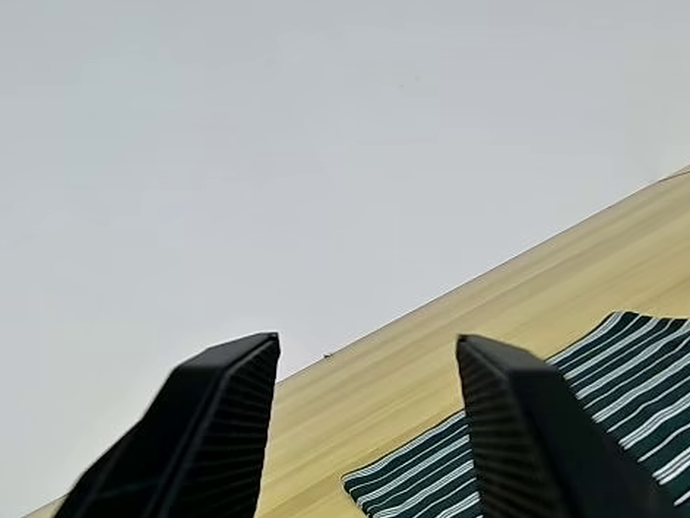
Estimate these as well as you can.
**Is it the case that the surface at x=626, y=296 lies farther from the camera than the surface at x=410, y=489? Return a boolean.**
True

**Can you tell how far the surface at x=657, y=300 is from the camera? I need it in mm.**
The photo places the surface at x=657, y=300 at a depth of 406 millimeters.

**depth of the surface at x=303, y=138
I need it in mm.**
Along the camera's viewing axis, the surface at x=303, y=138 is 688 millimeters out.

**Compute the depth of the surface at x=290, y=264 in camera coordinates. I need it in mm.**
The camera's distance to the surface at x=290, y=264 comes out to 704 millimeters.

**Estimate the camera's range to the surface at x=220, y=300. I need it in mm.**
The surface at x=220, y=300 sits 695 millimeters from the camera.

**Distance from the surface at x=626, y=296 to the surface at x=657, y=300? I need it in mm.**
The segment joining the surface at x=657, y=300 and the surface at x=626, y=296 has a length of 38 millimeters.

